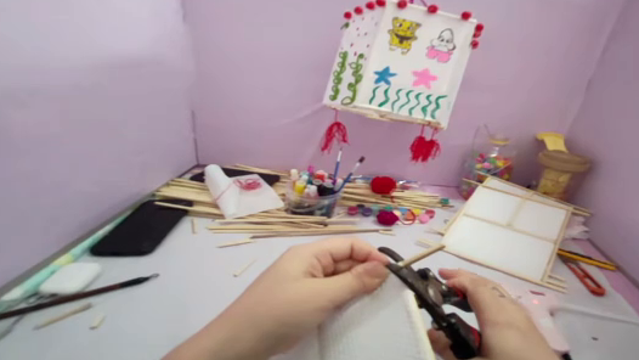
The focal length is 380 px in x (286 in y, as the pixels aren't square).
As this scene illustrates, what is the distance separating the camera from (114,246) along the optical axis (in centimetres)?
59.8

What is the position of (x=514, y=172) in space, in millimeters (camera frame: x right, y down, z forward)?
(410, -21, 745)

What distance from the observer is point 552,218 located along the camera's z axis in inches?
23.21

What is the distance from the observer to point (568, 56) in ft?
2.089

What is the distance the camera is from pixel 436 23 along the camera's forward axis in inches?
19.18

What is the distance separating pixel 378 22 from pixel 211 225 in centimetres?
48.2

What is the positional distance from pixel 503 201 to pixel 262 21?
0.619 m

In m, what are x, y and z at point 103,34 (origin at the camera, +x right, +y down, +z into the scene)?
(-0.268, -0.247, 0.533)

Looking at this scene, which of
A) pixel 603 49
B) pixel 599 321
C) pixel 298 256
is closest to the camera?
pixel 298 256

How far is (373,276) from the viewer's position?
0.265m

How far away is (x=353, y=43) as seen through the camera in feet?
1.864

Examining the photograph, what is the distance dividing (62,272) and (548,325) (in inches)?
23.02

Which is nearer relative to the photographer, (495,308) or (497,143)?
(495,308)

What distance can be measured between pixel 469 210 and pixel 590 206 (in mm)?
222

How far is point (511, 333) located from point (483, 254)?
12.01 inches

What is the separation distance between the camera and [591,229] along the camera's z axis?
23.60 inches

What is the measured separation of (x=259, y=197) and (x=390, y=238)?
0.253 m

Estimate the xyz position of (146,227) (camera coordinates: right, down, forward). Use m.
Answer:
(-0.254, 0.095, 0.641)

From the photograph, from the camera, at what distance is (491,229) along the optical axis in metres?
0.590

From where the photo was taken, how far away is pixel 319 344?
0.881 feet

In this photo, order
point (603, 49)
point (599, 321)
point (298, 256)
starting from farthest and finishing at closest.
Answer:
point (603, 49) > point (599, 321) > point (298, 256)

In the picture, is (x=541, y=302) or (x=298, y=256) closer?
(x=298, y=256)

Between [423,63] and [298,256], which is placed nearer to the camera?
[298,256]
